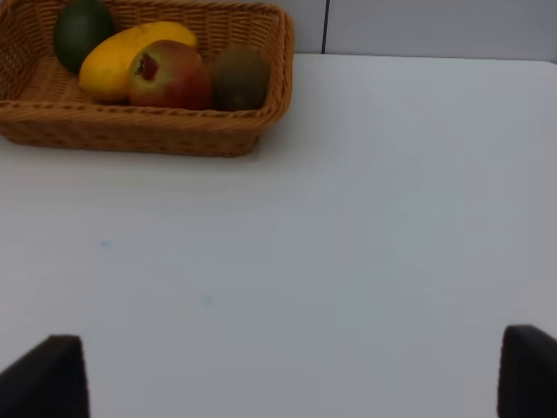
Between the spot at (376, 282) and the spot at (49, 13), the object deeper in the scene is the spot at (49, 13).
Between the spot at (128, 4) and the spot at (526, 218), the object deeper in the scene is the spot at (128, 4).
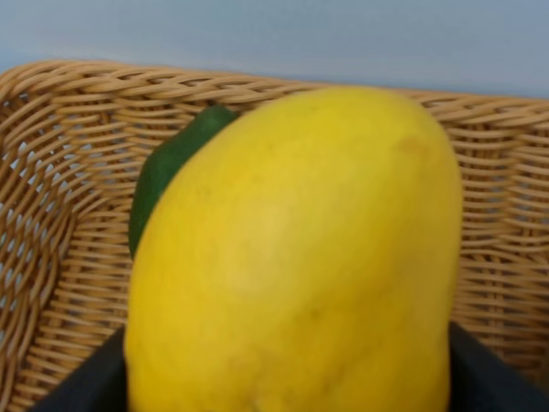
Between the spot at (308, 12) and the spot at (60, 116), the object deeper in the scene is the spot at (60, 116).
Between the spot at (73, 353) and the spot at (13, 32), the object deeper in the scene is the spot at (13, 32).
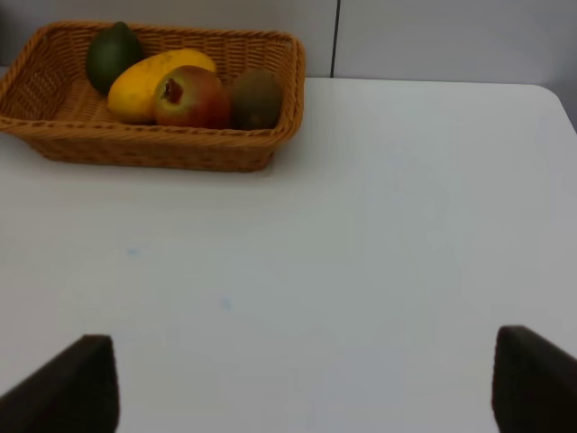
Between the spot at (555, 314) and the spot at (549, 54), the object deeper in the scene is the spot at (549, 54).
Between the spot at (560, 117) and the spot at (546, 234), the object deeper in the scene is the spot at (560, 117).
